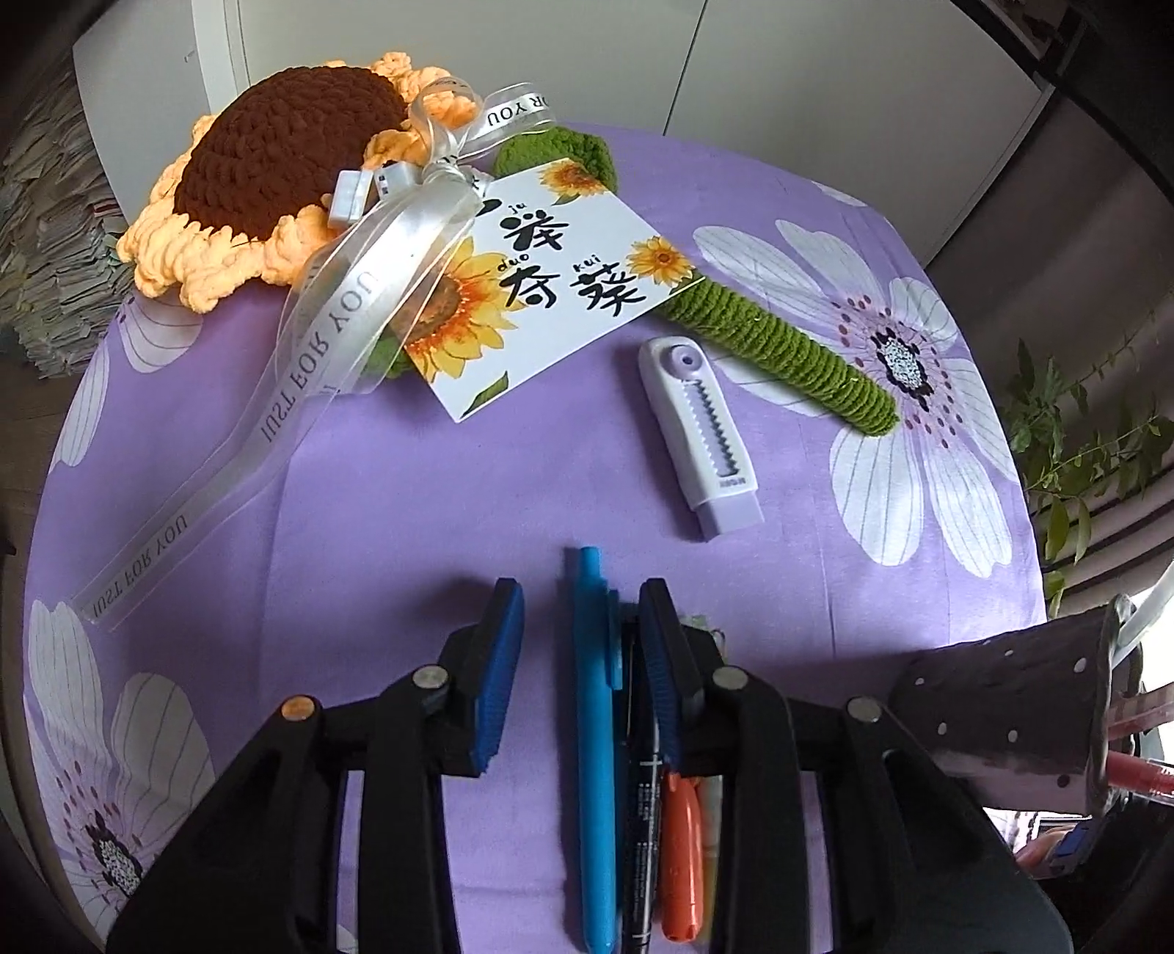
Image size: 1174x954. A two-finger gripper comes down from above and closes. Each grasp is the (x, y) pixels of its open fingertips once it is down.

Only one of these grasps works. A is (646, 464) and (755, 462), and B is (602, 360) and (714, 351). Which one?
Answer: A

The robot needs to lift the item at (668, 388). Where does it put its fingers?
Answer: [[635, 444], [745, 426]]

